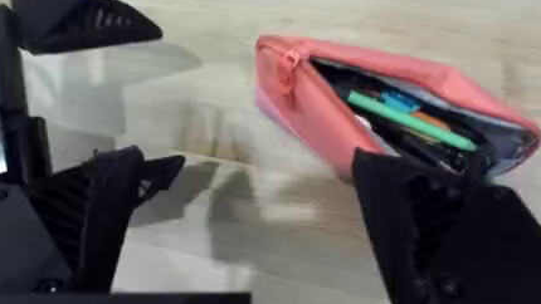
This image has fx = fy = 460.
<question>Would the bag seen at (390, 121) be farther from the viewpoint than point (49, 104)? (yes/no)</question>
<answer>no</answer>
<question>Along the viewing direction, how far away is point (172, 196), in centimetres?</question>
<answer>43.5 cm</answer>
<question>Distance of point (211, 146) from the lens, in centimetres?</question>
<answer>43.7 cm</answer>
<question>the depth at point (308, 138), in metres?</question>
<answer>0.396 m</answer>
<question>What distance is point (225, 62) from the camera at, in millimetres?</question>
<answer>447 mm</answer>
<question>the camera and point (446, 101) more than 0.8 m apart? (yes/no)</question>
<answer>no</answer>
